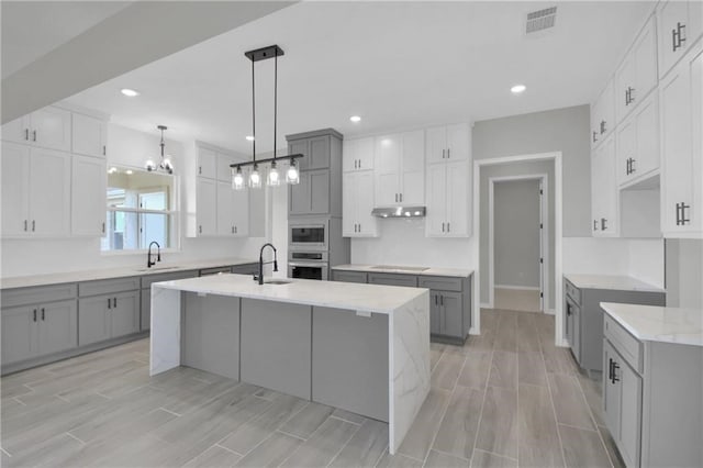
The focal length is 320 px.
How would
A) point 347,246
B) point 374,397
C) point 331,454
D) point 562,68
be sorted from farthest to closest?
point 347,246 → point 562,68 → point 374,397 → point 331,454

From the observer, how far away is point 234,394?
275 cm

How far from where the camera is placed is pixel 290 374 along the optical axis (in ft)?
9.02

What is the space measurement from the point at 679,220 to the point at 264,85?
3509 millimetres

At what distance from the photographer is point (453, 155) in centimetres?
441

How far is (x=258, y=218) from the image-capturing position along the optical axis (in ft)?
21.2

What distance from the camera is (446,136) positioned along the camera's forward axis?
445 cm

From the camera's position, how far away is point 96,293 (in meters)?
3.78

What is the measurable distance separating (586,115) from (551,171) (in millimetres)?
1952

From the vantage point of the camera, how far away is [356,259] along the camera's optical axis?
209 inches

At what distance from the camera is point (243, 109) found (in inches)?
159

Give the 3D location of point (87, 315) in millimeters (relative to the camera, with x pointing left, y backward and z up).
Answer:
(3013, -3705, -933)

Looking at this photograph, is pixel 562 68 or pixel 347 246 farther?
pixel 347 246

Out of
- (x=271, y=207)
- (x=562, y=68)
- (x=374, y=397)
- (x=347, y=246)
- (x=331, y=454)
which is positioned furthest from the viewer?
(x=271, y=207)

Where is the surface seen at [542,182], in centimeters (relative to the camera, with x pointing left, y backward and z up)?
(-345, -588, 92)

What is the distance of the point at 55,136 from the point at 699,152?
571 cm

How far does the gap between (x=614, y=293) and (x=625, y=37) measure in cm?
214

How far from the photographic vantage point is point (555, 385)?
2939 mm

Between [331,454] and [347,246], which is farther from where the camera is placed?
[347,246]

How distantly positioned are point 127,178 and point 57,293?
6.74 ft

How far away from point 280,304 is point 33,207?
126 inches

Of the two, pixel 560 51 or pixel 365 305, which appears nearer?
pixel 365 305

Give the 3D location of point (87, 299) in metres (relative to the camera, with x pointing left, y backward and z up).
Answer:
(3.01, -3.71, -0.75)
